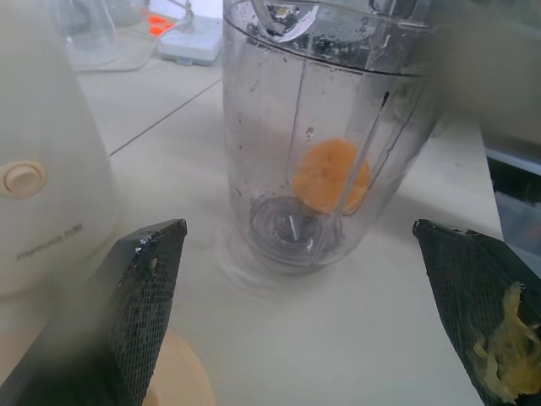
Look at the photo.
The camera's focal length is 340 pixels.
Give an estimate of the distance between point [195, 211] and the segment at pixel [331, 175]. Give it in centimeters. Round it. Tell me briefly. Roughly 14 cm in a straight line.
Which is further off, the segment at pixel [331, 175] or point [155, 194]? Tell me briefly. Looks like point [155, 194].
Work out how far point [144, 137] is from the camera's viewpoint. Give it in centimeters. Round it. Tell me briefly. 34 cm, roughly.
In this picture, how far from the camera is point [195, 211]? Give it in centimeters. Round it. Tell me briefly. About 27 cm.
